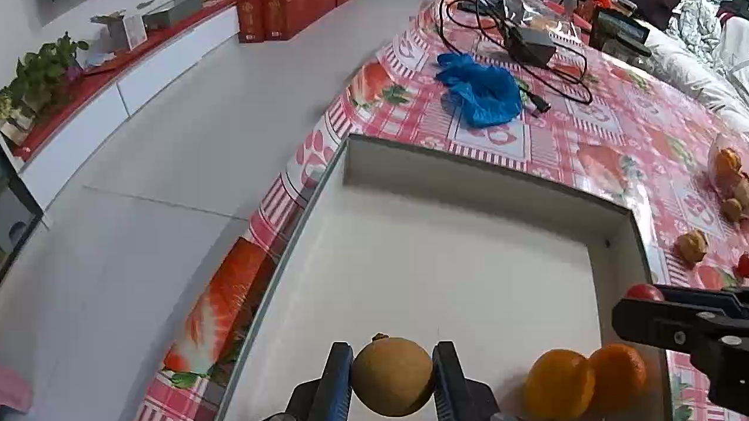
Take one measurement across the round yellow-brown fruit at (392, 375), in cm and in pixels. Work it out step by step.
Physical size: about 2.4 cm
Endpoints: (380, 414), (405, 338)
Size in pixels = sqrt((405 - 380)^2 + (414 - 338)^2) = 80 px
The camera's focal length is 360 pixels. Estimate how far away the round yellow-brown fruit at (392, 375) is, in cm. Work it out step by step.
Depth = focal length * physical size / size in pixels = 360 * 2.4 / 80 = 10.8 cm
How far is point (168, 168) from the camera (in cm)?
105.8
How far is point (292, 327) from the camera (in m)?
0.183
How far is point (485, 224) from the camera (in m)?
0.235
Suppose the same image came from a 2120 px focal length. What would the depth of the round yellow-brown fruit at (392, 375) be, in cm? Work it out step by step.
Depth = focal length * physical size / size in pixels = 2120 * 2.4 / 80 = 63.6 cm
